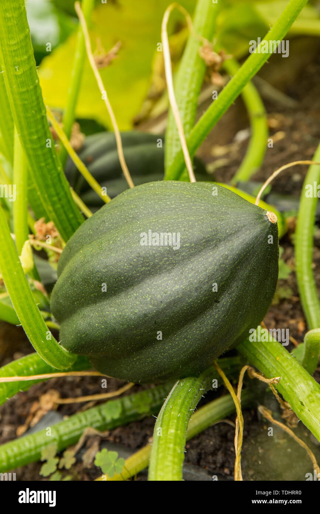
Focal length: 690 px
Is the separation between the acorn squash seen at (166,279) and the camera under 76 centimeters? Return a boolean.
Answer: true
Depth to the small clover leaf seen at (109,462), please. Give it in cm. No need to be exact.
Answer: ~43 centimeters
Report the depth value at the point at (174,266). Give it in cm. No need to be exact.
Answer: ~37 centimeters
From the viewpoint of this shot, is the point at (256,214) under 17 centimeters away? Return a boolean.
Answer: false
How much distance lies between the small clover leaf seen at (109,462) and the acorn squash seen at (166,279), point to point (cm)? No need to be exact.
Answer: ~14 centimeters
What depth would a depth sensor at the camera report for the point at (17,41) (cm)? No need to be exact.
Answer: ~38 centimeters
